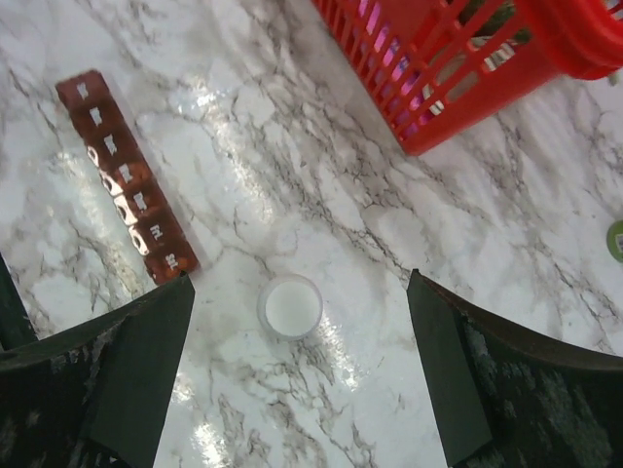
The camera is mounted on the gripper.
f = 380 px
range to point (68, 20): 14 in
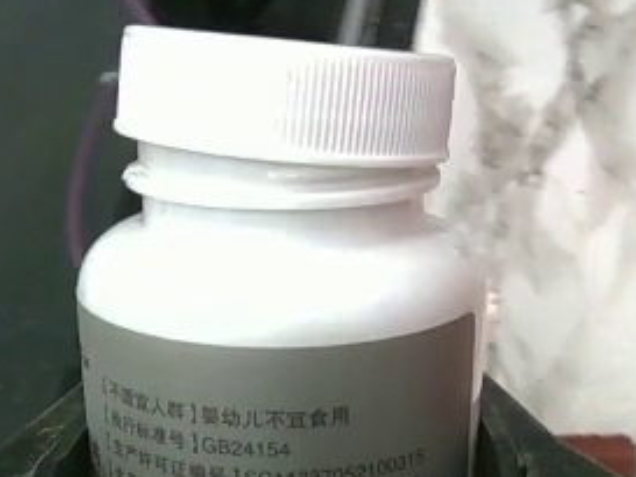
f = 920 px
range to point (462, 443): 4 in
